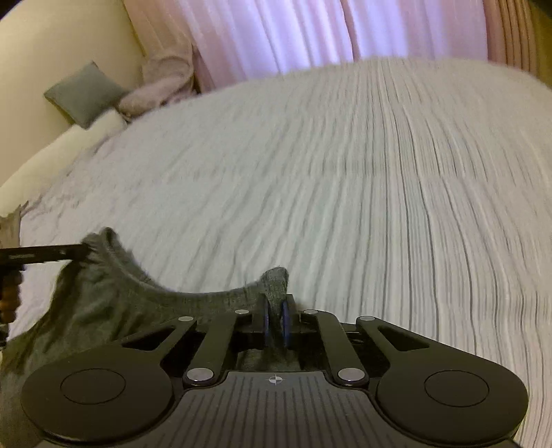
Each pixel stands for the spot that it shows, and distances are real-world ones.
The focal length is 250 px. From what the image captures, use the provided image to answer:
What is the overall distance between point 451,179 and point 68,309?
0.43 meters

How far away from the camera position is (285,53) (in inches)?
38.18

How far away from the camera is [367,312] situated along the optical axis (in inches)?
6.30

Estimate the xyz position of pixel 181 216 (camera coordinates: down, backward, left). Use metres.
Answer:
(-0.025, -0.308, 0.113)

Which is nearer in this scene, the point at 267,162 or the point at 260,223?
the point at 260,223

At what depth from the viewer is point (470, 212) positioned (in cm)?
18.1

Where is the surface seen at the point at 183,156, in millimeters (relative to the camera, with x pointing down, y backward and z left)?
(-152, -454, 168)

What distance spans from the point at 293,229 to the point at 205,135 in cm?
37.6

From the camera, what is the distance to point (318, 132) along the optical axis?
0.36 metres

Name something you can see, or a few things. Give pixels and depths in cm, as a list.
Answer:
- grey knitted garment (104,303): 19.7 cm
- white ribbed bed (345,189): 25.4 cm

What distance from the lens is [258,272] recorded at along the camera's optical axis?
213mm

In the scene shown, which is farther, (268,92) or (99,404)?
(268,92)

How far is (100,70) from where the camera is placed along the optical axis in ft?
3.36

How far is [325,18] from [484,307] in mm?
1186

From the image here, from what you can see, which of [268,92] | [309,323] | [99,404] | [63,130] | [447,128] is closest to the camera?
[99,404]

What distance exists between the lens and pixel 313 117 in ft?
1.34

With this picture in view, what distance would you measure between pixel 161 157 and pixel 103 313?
402 millimetres

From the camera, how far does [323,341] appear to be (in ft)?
0.24
